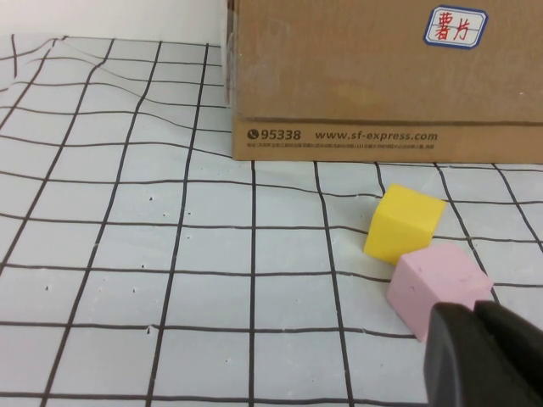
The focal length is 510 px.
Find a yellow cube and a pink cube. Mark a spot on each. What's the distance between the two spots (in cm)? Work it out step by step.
Yellow cube: pixel (403, 222), depth ≈ 30.0 cm
Pink cube: pixel (437, 289), depth ≈ 26.2 cm
Offset across the image ≈ 3.4 cm
Depth offset = 30.0 - 26.2 = 3.8 cm
Total distance = √(offset across the image² + depth offset²) = √(3.4² + 3.8²) = 5.1 cm
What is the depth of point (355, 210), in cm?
35.5
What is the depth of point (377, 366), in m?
0.265
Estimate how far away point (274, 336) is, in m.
0.275
